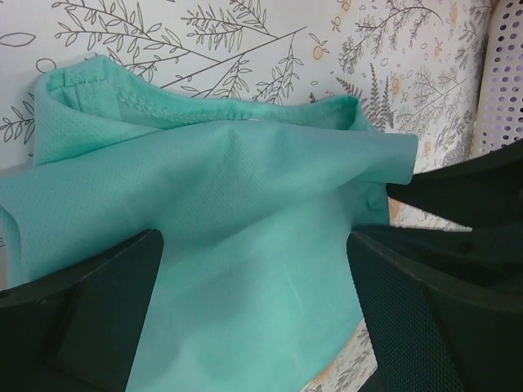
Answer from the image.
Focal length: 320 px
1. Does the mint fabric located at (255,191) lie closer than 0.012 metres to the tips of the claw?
Nope.
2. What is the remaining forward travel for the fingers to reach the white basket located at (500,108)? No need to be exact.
25 centimetres.
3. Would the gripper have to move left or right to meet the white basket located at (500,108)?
Right.
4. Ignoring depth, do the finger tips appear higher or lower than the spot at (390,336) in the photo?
Higher.
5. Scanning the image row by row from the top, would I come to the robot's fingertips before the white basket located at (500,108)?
Nope.
